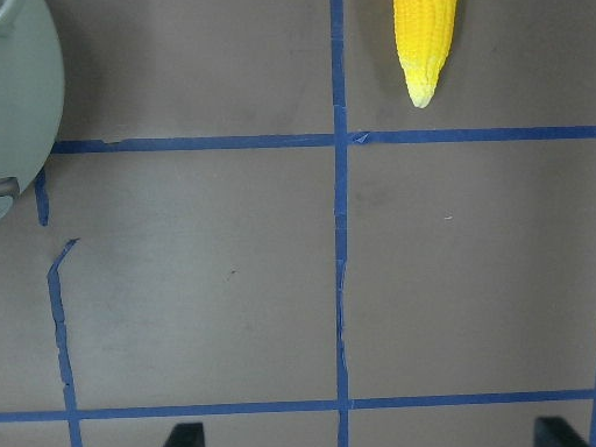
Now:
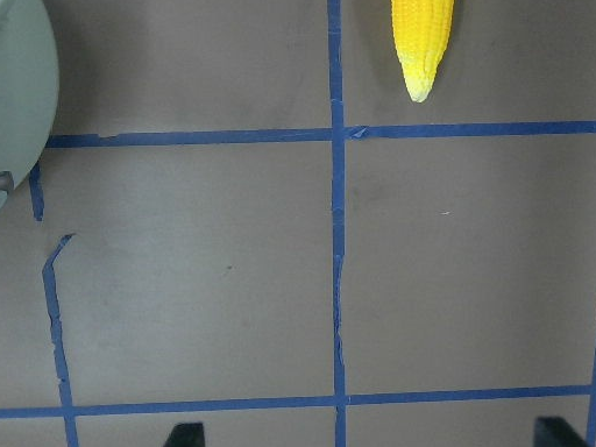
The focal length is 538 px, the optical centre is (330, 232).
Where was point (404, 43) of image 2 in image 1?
[406, 50]
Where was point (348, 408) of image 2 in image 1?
[351, 411]
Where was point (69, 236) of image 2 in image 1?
[73, 241]
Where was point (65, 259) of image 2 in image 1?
[70, 263]
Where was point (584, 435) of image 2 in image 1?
[587, 439]
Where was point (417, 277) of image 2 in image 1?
[419, 282]
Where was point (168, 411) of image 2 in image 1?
[172, 415]
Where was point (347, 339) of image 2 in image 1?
[350, 343]
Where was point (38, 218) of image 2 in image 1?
[44, 223]
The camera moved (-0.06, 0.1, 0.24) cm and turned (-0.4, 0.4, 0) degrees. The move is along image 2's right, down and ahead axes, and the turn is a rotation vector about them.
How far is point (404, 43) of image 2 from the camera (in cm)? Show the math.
Same point in image 1: (406, 50)
Lens distortion: small
Corrected for the turn = (406, 50) rotated by (0.4, -0.4, 0) degrees = (402, 46)
Parallax in y = 46 - 43 = 3 px, too small to triangulate
Depth by eye ≈ 38.5 cm
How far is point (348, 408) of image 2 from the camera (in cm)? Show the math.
Same point in image 1: (351, 411)
Lens distortion: small
Corrected for the turn = (351, 411) rotated by (0.4, -0.4, 0) degrees = (347, 407)
Parallax in x = 347 - 348 = -1 px, too small to triangulate
Depth by eye ≈ 49.3 cm
